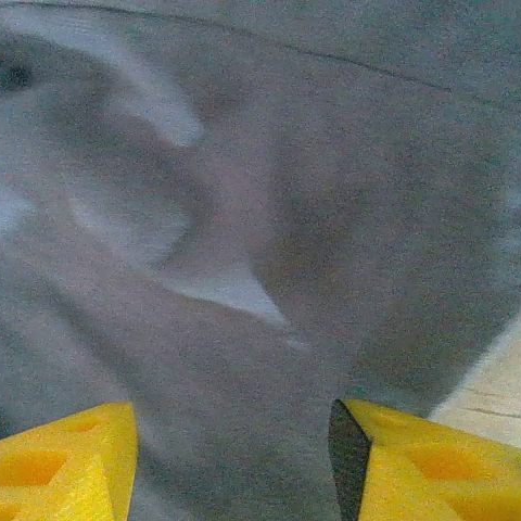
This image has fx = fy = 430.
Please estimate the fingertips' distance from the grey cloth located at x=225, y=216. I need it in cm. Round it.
5 centimetres

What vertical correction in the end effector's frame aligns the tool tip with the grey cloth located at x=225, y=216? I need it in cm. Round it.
up: 4 centimetres

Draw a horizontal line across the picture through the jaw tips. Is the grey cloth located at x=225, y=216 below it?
no

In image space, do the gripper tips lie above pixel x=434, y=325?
no

